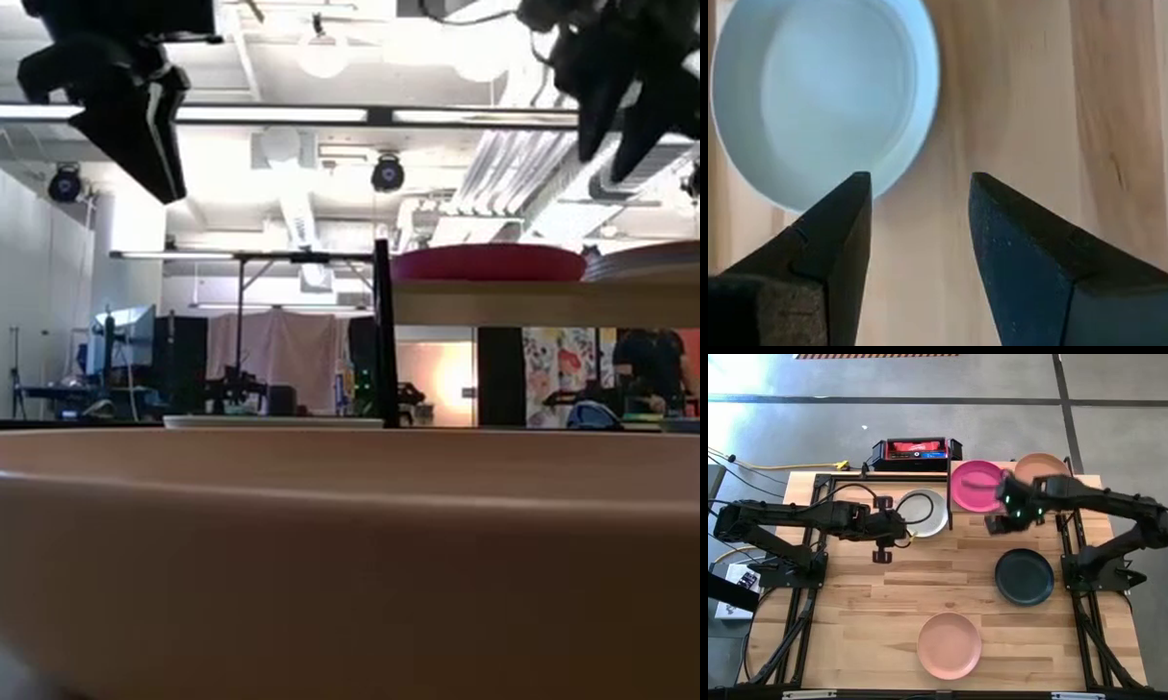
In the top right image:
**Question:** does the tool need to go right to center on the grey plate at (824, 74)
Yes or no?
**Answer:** no

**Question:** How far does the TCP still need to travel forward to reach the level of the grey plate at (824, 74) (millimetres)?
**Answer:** ~231 mm

